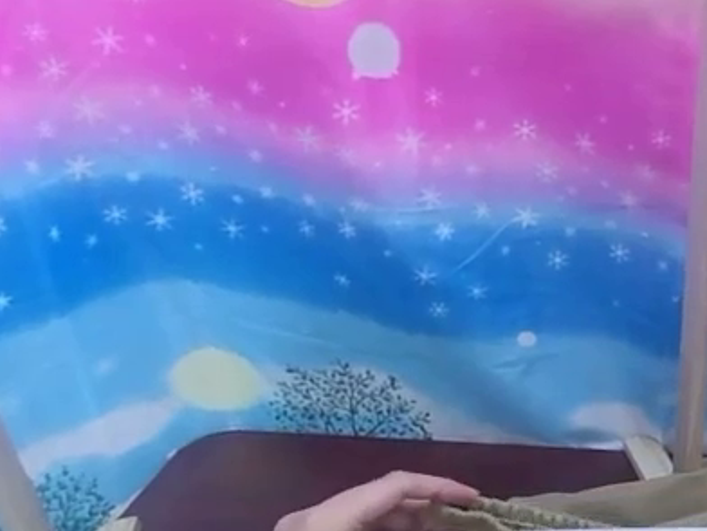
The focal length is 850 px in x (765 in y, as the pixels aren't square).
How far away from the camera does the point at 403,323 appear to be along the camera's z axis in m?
0.684

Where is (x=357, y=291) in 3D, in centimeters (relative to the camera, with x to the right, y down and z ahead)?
(0.4, 2.2, 68.8)

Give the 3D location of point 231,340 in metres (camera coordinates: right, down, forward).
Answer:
(-0.097, 0.071, 0.770)

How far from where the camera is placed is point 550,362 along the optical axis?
68.3cm

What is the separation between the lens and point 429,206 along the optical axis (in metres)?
0.630

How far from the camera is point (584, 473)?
747mm

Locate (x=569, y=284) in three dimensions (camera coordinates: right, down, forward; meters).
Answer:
(0.167, 0.016, 0.661)

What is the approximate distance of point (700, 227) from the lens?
0.474m

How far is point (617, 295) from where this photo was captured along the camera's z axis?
25.50 inches

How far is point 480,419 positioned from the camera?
0.726 m

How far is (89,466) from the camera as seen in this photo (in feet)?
2.408

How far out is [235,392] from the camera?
801 millimetres
